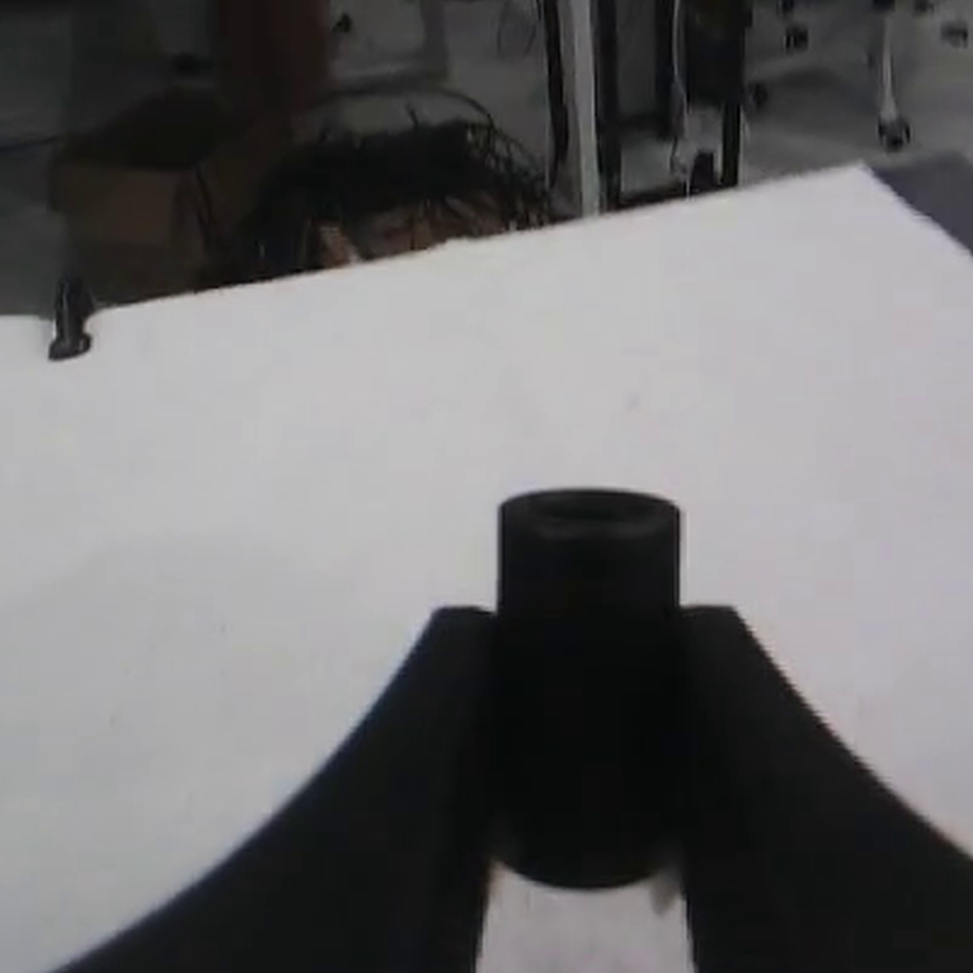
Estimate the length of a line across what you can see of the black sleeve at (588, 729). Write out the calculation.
True span: about 3.6 cm
Edges: (588, 488), (588, 889)
Span in pixels = 889 - 488 = 401 px
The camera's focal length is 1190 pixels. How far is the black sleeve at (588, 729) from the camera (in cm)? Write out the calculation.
Distance from the camera = focal length * true span / span in pixels = 1190 * 3.6 / 401 = 10.7 cm
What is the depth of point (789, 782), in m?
0.085
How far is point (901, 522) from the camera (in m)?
0.534
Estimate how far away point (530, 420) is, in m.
0.610
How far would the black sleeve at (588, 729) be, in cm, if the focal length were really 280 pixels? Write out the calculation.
Distance from the camera = focal length * true span / span in pixels = 280 * 3.6 / 401 = 2.5 cm
